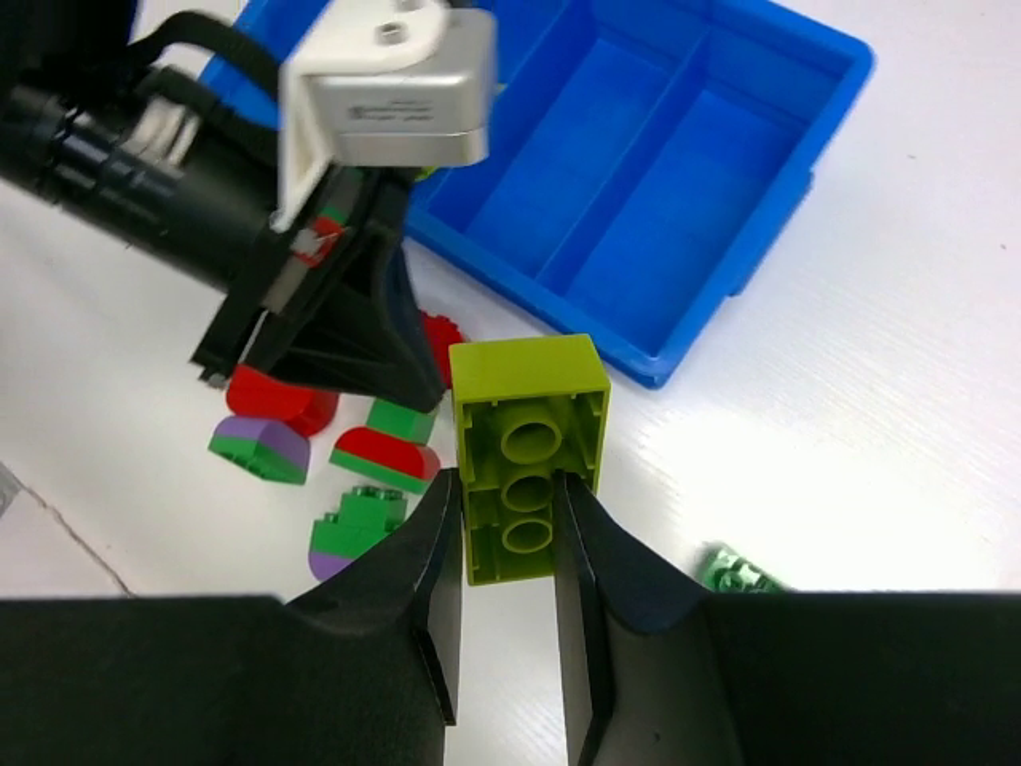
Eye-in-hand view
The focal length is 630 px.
Query: A robot computes the horizontal offset from the green lego near column 533, row 394 to the purple brick near column 272, row 434 in image pixels, with x increasing rightward. Is that offset positive or negative?
Result: negative
Query: If a bug swapped left and right in a detector, which object would it wrongly call the right one, the purple brick near column 272, row 434 or the green lego near column 533, row 394?
Result: the purple brick
Query: Would an on-camera flash light the green lego near column 533, row 394 less strongly than the green brick near column 399, row 422?
Result: no
Query: Switching sharp focus from the purple brick near column 272, row 434 to the green lego near column 533, row 394, should the focus distance move nearer or farther?
Result: nearer
